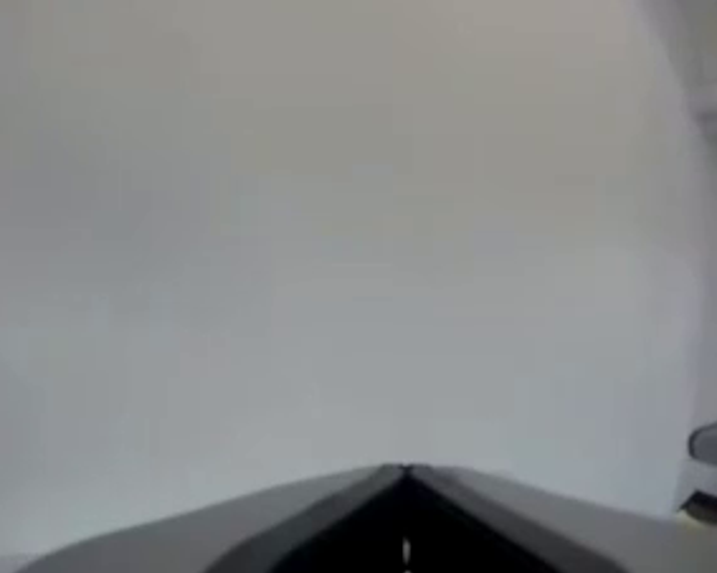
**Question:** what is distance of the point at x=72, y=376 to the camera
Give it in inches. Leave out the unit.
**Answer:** 12.9

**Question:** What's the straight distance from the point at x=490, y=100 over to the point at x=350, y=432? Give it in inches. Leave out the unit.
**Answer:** 21.0

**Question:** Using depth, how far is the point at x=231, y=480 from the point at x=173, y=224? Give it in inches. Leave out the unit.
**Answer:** 11.3

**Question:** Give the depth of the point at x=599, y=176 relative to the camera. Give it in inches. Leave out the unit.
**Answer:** 26.6

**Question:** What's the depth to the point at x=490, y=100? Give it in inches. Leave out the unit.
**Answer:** 21.4

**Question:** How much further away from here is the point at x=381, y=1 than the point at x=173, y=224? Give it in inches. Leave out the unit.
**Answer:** 3.7

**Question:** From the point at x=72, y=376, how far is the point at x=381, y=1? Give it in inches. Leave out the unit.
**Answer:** 23.2

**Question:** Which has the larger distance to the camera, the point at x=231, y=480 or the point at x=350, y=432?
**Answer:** point at x=350, y=432

